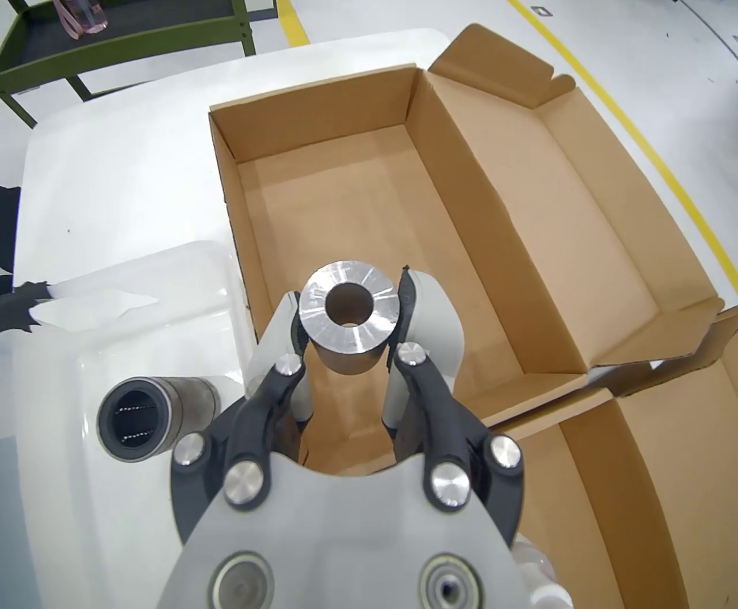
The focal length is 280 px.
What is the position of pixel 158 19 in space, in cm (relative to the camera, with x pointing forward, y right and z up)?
(64.3, -52.0, 70.0)

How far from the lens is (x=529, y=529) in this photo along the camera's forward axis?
20.6 centimetres

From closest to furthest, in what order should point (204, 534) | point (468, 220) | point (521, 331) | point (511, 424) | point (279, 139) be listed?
point (204, 534), point (511, 424), point (521, 331), point (468, 220), point (279, 139)

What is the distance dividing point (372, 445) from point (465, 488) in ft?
0.503

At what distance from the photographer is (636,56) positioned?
4.513 ft

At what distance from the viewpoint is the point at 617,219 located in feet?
0.991

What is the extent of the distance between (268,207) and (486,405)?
0.884 feet

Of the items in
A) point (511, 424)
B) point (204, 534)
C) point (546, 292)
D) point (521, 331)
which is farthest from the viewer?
point (521, 331)

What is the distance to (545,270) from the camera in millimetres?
205

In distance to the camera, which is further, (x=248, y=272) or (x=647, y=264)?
(x=647, y=264)

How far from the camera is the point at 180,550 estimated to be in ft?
0.651

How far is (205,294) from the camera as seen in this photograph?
0.226 meters

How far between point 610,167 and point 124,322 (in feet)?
1.760

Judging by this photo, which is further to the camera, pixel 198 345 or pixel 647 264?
pixel 647 264

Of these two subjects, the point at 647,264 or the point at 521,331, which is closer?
the point at 521,331

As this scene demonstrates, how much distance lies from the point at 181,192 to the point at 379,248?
0.223 metres

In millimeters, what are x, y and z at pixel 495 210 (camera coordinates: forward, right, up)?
(227, 113, 67)

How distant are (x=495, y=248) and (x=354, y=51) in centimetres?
33.6

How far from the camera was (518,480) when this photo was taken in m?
0.061

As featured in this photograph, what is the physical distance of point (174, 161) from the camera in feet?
1.000

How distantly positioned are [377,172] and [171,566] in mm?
401

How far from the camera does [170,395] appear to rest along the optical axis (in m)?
0.170

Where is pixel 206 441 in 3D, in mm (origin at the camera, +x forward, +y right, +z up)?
(69, -40, -39)
